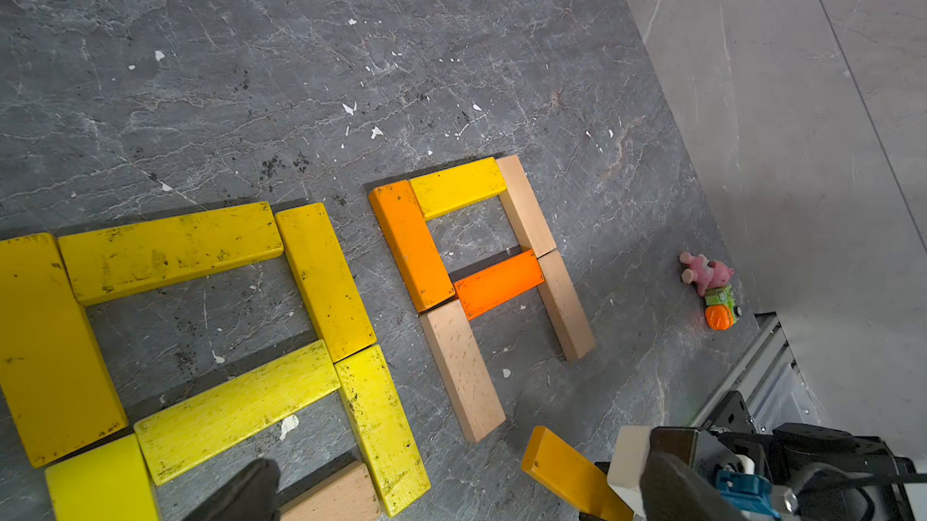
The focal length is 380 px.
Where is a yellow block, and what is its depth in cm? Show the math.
Location: (120, 261)
Opposite edges: (164, 218), (179, 281)
Span in pixels = sqrt((179 - 164)^2 + (281 - 218)^2) = 65 px
Real span: about 3.1 cm
Depth = focal length * real span / span in pixels = 380 * 3.1 / 65 = 18.1 cm
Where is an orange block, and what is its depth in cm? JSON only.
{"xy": [485, 290], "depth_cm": 29.6}
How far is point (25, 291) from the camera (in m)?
0.163
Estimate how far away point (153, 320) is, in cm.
19.5
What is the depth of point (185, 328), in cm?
20.2
